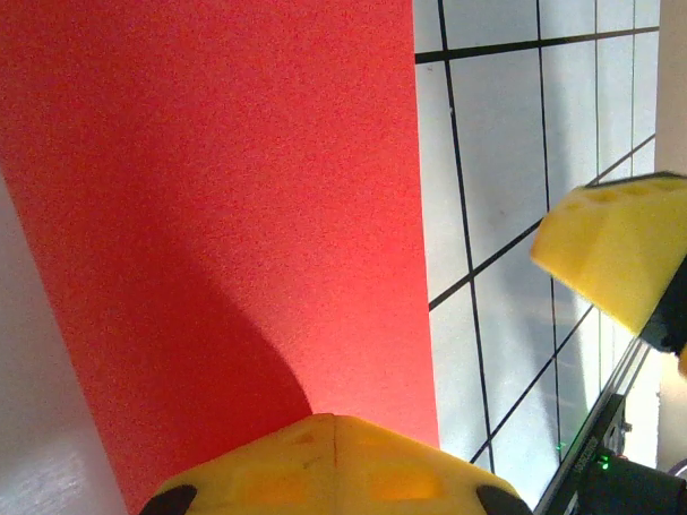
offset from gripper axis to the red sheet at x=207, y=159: left 3.0 cm / up 4.9 cm
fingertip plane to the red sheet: 4.3 cm
